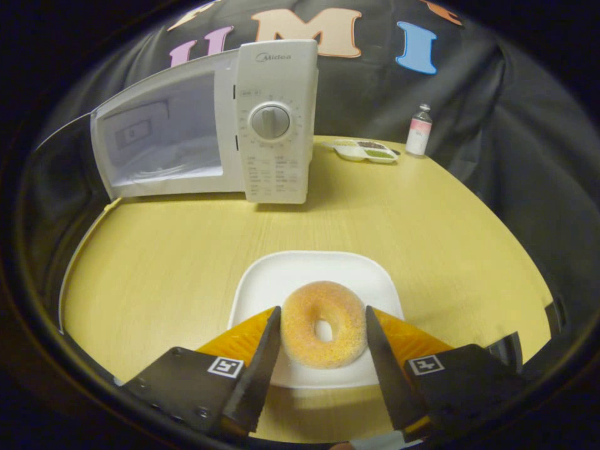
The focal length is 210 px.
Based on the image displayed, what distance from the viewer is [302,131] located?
191 millimetres

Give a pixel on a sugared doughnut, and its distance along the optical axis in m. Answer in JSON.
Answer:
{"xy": [323, 323], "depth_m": 0.132}

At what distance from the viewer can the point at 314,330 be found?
0.388ft

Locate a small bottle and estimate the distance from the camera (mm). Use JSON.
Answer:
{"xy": [419, 130], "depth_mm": 417}

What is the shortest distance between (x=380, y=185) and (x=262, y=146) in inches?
8.81

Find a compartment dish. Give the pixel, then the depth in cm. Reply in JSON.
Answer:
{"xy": [361, 149], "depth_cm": 44.2}

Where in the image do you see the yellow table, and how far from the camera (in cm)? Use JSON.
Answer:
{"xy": [421, 225], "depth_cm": 24.4}

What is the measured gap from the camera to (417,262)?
19.3 centimetres

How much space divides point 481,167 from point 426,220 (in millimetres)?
717

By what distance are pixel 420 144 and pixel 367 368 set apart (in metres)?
0.589

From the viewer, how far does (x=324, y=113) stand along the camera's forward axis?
53.8 centimetres

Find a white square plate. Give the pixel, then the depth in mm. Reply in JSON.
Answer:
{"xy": [315, 269], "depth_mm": 189}

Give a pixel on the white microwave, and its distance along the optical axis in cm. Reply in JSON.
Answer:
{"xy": [271, 125], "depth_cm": 18.2}

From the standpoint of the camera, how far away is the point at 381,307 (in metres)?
0.149

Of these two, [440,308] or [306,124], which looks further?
[306,124]

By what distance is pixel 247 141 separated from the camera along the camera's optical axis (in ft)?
0.658

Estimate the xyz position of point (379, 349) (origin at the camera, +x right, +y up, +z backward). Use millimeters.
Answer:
(43, -82, -87)

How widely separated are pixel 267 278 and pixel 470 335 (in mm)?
222

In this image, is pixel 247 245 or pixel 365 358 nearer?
pixel 365 358

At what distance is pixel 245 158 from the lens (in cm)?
21.7

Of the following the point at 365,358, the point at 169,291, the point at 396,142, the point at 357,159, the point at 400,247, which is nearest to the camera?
the point at 365,358

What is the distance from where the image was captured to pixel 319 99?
1.650 ft

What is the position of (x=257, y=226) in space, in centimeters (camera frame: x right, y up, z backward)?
(-5.4, -0.2, -24.6)
